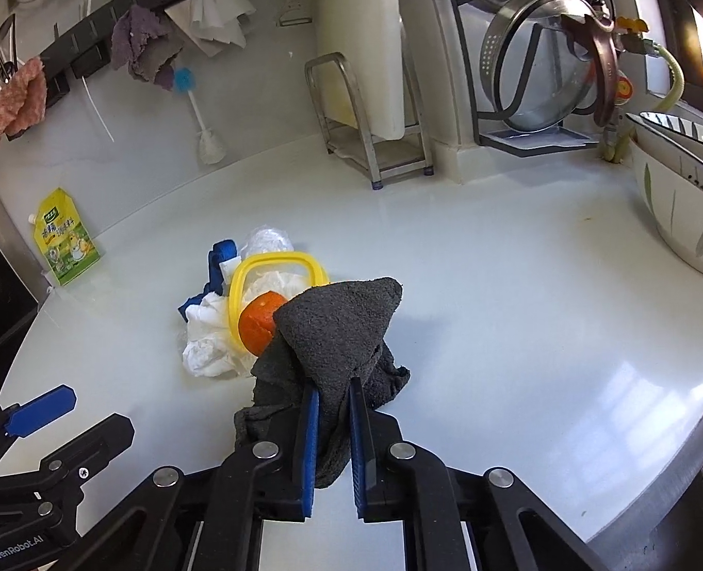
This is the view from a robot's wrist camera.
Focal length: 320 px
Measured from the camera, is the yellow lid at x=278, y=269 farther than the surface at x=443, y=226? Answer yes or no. no
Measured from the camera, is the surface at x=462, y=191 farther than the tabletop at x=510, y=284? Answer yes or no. yes
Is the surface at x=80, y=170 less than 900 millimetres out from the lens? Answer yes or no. yes
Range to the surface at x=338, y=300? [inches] 5.0 inches
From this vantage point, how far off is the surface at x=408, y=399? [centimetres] 15.7 centimetres
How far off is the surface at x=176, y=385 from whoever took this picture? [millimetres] 195 millimetres
